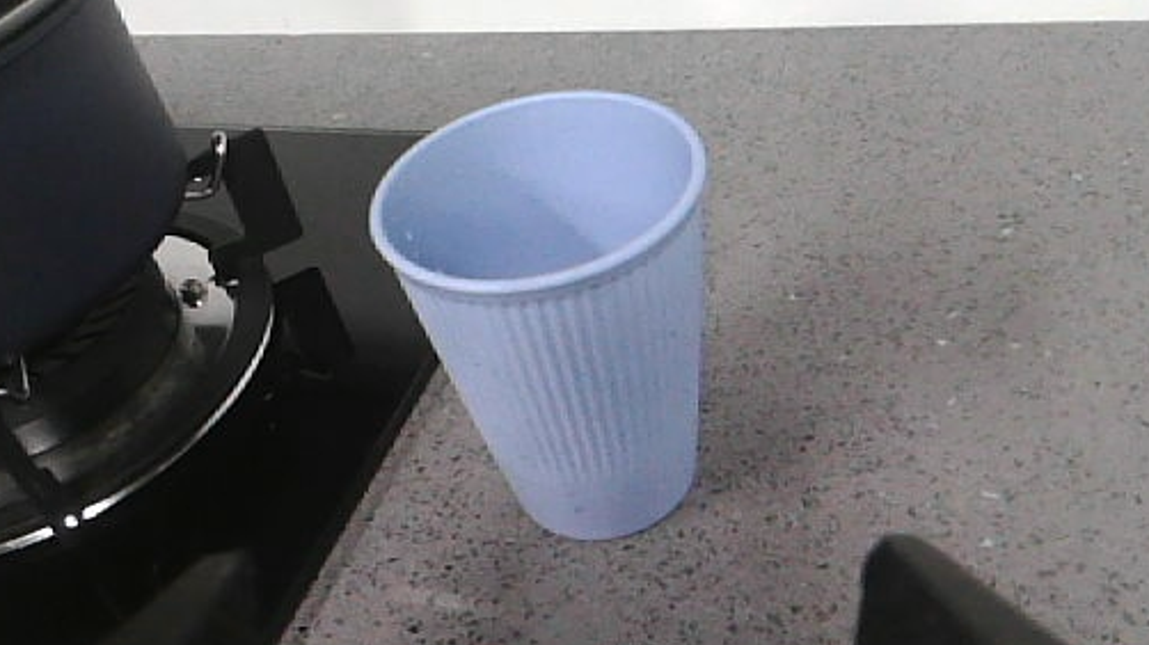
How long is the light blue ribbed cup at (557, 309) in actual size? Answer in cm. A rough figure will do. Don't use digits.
twelve centimetres
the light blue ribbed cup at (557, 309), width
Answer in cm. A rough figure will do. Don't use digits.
seven centimetres
